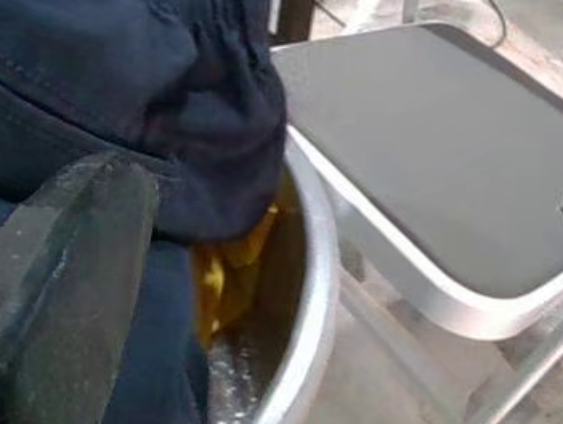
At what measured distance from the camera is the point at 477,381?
932mm

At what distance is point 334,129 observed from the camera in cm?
60.8

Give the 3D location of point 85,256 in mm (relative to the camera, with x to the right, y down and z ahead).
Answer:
(-23, 5, 78)

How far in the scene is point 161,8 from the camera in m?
0.210

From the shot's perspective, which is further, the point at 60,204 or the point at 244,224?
the point at 244,224

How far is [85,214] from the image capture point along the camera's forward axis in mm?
79

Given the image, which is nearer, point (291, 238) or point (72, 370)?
point (72, 370)

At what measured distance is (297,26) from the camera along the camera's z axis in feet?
3.069

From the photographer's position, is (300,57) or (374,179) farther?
(300,57)

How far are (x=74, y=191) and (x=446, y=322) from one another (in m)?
0.458

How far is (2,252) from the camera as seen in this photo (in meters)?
0.072

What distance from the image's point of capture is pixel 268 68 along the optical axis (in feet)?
0.788

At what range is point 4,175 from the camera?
0.564 ft

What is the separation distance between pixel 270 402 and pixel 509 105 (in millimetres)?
575

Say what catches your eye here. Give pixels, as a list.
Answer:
- metal tub (278, 318)

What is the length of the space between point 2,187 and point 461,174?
1.580 ft

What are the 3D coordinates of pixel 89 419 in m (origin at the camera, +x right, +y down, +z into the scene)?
(-0.023, 0.025, 0.081)

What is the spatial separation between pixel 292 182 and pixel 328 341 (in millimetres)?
75
